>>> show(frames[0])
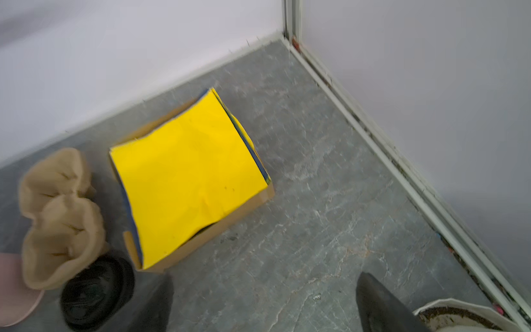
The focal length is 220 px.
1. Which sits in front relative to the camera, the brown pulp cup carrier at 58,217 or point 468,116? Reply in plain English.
Should be point 468,116.
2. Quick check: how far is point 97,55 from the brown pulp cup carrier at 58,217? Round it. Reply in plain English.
Estimated: 28cm.
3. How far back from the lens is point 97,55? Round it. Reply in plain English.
Point 97,55 sits about 40cm away.
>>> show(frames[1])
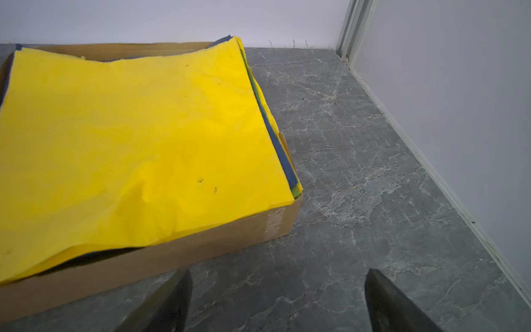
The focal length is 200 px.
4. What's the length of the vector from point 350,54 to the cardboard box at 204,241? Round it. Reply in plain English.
Estimated: 42cm.
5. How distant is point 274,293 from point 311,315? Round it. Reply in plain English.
~3cm
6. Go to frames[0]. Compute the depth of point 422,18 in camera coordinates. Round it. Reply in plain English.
I'd say 25cm.
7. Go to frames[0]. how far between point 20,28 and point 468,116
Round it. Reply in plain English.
The distance is about 64cm.
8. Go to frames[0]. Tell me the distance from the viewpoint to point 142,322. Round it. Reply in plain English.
It's about 8cm away.
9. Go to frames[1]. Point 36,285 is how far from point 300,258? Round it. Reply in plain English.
Around 15cm.
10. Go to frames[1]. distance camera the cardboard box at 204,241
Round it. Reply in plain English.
About 13cm from the camera.
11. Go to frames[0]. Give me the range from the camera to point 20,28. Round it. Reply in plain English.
Approximately 33cm.
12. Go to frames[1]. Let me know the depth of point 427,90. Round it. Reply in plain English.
Looks like 26cm.
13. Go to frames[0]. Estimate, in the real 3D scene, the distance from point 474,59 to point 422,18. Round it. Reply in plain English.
I get 7cm.
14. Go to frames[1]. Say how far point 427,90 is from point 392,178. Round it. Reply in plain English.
That's roughly 14cm.
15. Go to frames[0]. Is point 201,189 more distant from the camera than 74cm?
No
